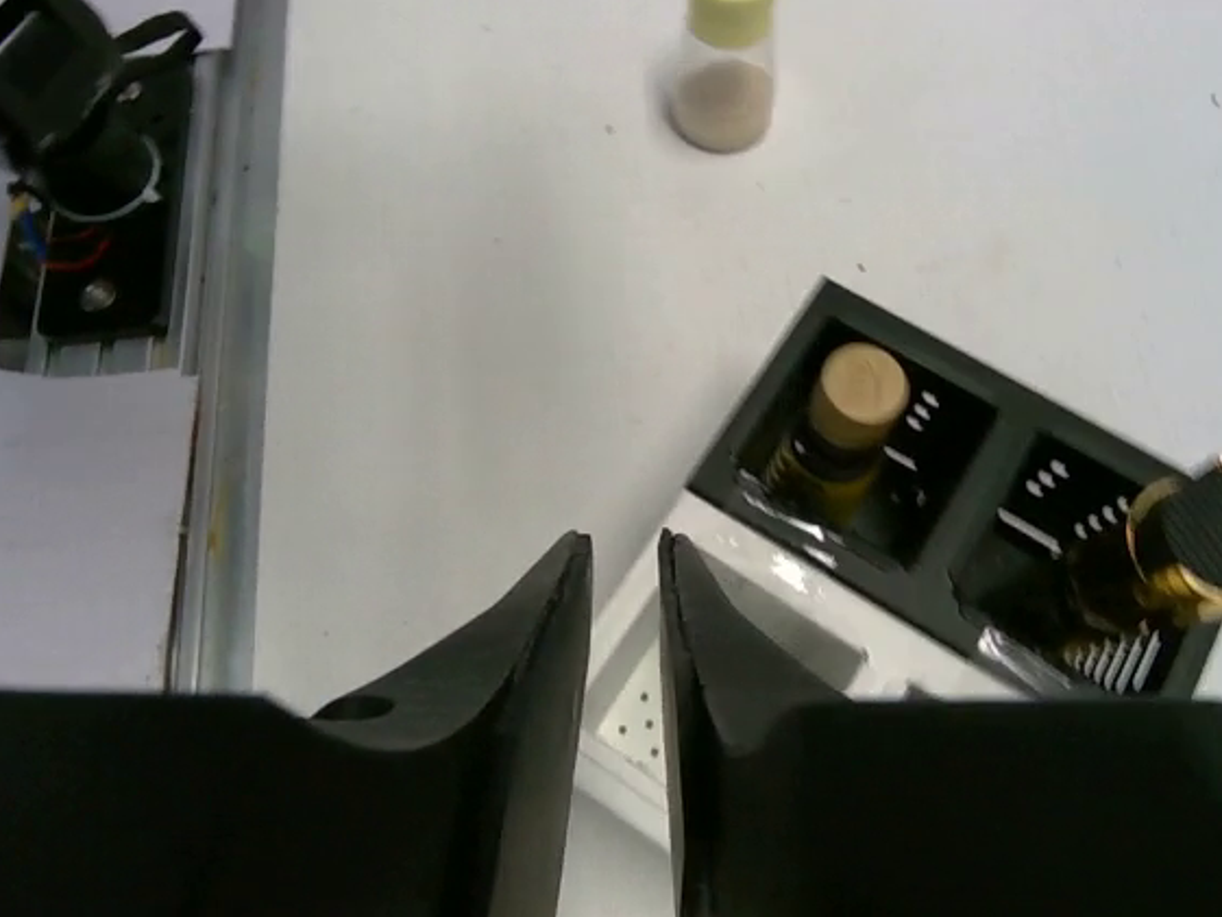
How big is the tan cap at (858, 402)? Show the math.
Physical size ≈ 3.5 cm
Endpoints: (842, 448), (877, 350)
Size in the image = sqrt((877 - 842)^2 + (448 - 350)^2) = 104 px
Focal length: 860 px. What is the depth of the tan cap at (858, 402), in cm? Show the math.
Distance from the camera = focal length * physical size / size in the image = 860 * 3.5 / 104 = 28.9 cm
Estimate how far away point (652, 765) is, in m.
0.381
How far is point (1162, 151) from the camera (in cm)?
53.0
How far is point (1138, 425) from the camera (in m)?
0.465
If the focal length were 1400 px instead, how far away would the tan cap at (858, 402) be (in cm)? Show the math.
Distance from the camera = focal length * physical size / size in the image = 1400 * 3.5 / 104 = 47.1 cm
